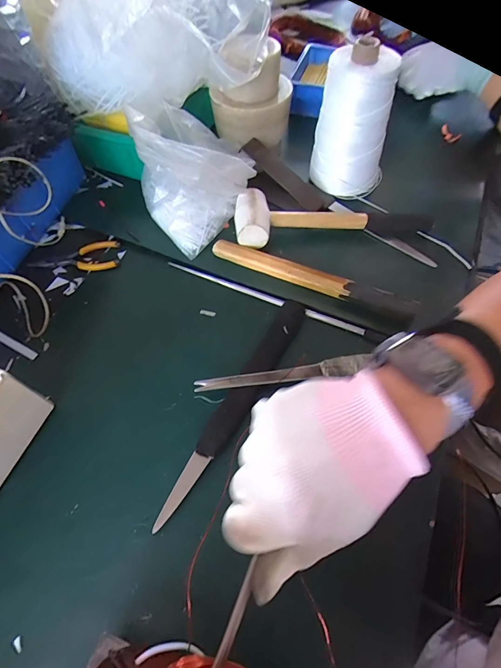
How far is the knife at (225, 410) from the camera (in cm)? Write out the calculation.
Edges: (301, 304), (153, 533)
Real size across the line of sight: about 28.3 cm
Apparent size = sqrt((301 - 153)^2 + (533 - 304)^2) = 273 px
Focal length: about 360 px
Depth = focal length * real size / apparent size = 360 * 28.3 / 273 = 37.3 cm
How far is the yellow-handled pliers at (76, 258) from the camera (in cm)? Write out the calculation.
Edges: (30, 264), (120, 248)
Real size across the line of sight: about 12.1 cm
Apparent size = sqrt((120 - 30)^2 + (264 - 248)^2) = 91 px
Depth = focal length * real size / apparent size = 360 * 12.1 / 91 = 47.9 cm
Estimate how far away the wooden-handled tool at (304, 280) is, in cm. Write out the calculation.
Edges: (213, 244), (415, 315)
Real size across the line of sight: about 26.2 cm
Apparent size = sqrt((415 - 213)^2 + (315 - 244)^2) = 214 px
Depth = focal length * real size / apparent size = 360 * 26.2 / 214 = 44.1 cm
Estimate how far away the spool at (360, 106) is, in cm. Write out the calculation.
Edges: (370, 35), (341, 199)
Real size across the line of sight: about 21.4 cm
Apparent size = sqrt((370 - 341)^2 + (199 - 35)^2) = 167 px
Depth = focal length * real size / apparent size = 360 * 21.4 / 167 = 46.1 cm
